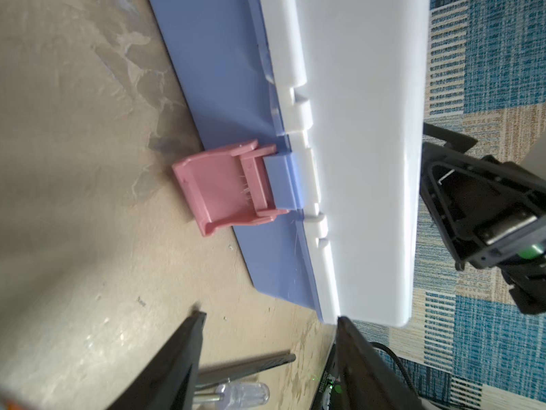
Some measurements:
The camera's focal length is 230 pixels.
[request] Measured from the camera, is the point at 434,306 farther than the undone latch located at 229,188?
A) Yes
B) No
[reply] A
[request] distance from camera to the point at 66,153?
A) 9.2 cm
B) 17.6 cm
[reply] A
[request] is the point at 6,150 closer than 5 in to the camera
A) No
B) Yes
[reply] B
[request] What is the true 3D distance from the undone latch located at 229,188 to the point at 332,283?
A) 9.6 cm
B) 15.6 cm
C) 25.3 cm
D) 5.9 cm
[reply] A
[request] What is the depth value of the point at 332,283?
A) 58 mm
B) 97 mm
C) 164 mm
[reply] C
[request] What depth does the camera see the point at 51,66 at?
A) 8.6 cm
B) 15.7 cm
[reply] A
